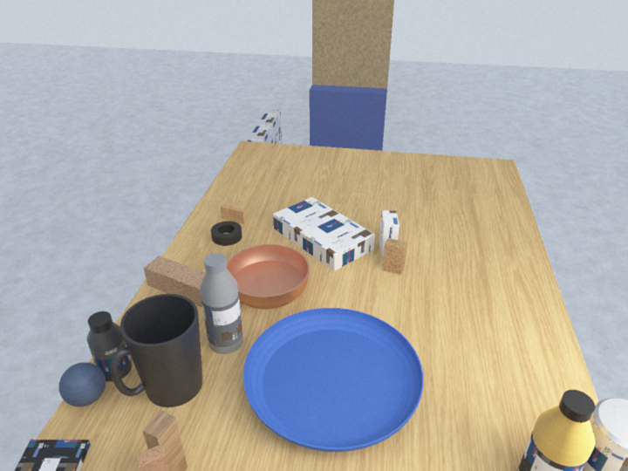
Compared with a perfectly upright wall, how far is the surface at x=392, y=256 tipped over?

0 degrees

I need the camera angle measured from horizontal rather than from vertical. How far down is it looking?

34 degrees

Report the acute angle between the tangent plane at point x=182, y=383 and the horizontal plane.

86 degrees

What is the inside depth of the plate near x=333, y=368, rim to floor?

1 in

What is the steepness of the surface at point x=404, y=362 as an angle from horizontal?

30 degrees

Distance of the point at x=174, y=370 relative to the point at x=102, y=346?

5 in

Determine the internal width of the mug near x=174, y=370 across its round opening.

3 in

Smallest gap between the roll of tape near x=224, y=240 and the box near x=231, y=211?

1 in

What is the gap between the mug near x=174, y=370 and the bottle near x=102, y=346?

1 in

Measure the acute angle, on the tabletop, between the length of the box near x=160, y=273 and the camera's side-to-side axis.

28 degrees

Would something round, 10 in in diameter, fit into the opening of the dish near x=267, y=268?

nope

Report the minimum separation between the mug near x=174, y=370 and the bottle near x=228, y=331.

1 in

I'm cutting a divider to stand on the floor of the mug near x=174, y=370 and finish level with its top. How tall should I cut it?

5 in

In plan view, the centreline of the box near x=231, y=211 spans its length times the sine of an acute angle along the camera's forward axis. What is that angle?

22 degrees

